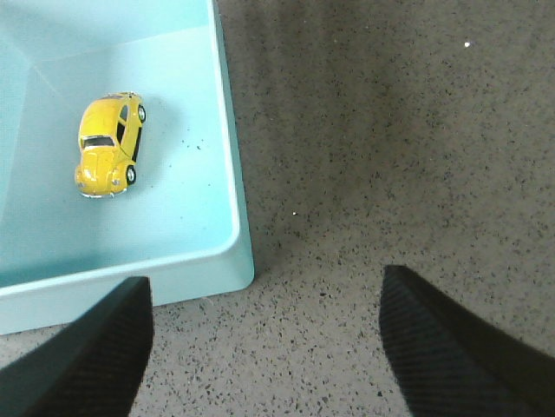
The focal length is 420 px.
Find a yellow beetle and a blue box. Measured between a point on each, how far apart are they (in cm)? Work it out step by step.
Yellow beetle: pixel (113, 121), depth ≈ 36.9 cm
Blue box: pixel (176, 230), depth ≈ 35.2 cm
Gap across the image ≈ 10.9 cm
Depth gap = 36.9 - 35.2 = 1.7 cm
Total distance = sqrt(gap across the image^2 + depth gap^2) = sqrt(10.9^2 + 1.7^2) = 11.0 cm
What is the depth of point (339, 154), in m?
0.366
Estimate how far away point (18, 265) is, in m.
0.358
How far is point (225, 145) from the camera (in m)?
0.258
